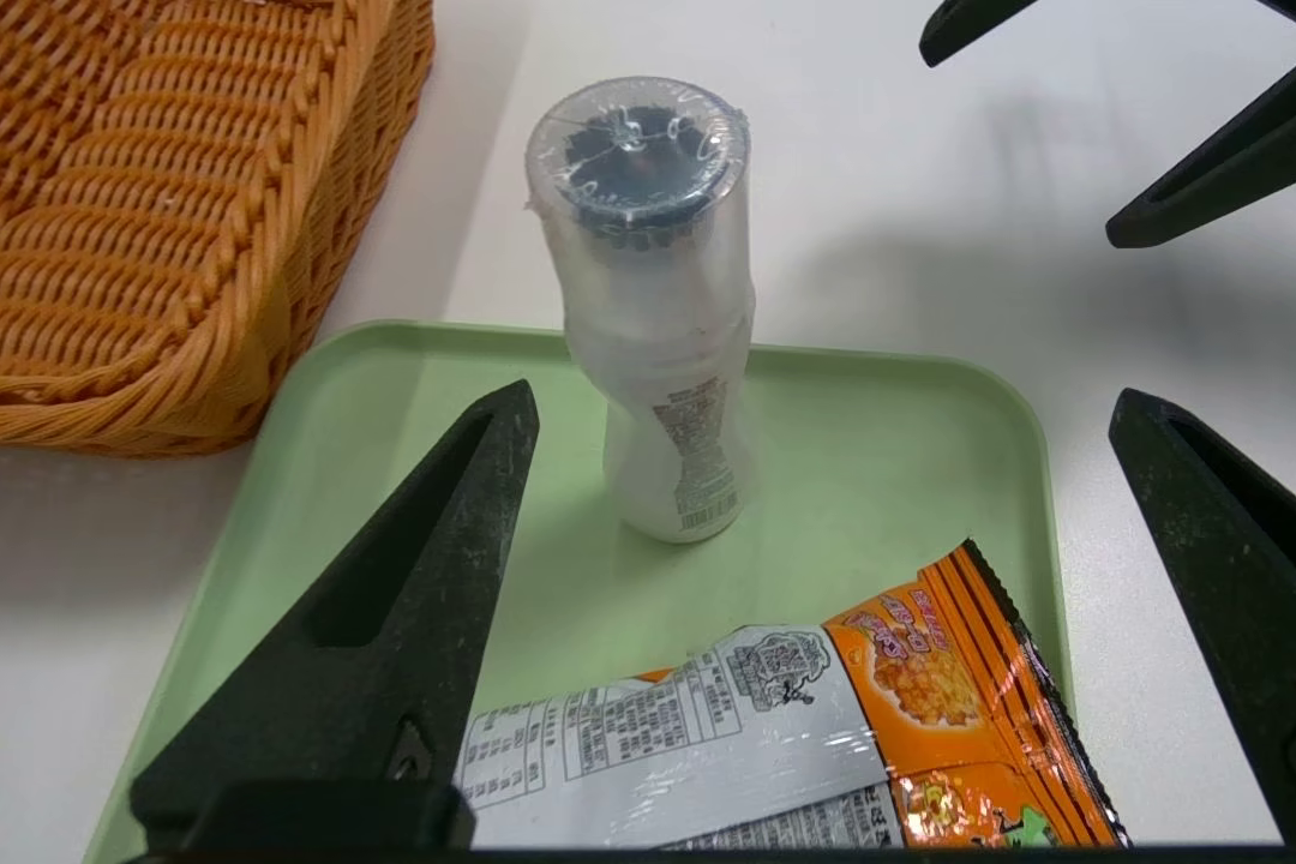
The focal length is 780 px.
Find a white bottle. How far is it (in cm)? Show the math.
Location: (666, 361)
Opposite edges: (564, 312), (754, 307)
Size in the image = sqrt((754 - 564)**2 + (312 - 307)**2) = 190 px
Physical size ~ 4.0 cm
Depth = focal length * physical size / size in the image = 780 * 4.0 / 190 = 16.4 cm
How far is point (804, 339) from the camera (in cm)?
30.1
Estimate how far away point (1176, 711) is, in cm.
24.0
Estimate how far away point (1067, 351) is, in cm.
30.2
